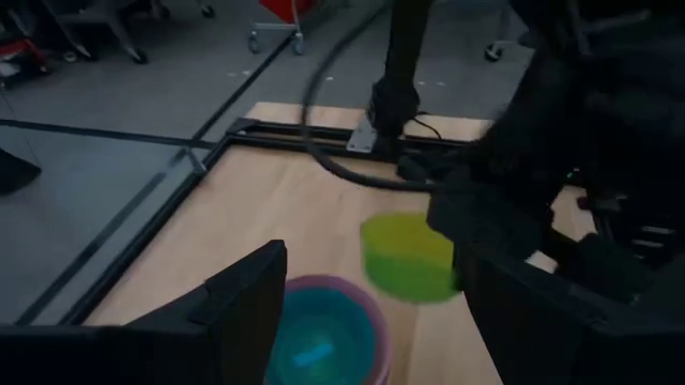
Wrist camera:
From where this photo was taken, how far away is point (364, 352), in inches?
14.2 in.

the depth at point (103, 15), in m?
2.892 m.

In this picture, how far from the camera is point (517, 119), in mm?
229 mm.

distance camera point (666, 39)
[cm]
16.5 cm.

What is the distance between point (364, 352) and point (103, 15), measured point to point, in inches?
144.7 in.

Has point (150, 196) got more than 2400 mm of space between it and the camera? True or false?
False.

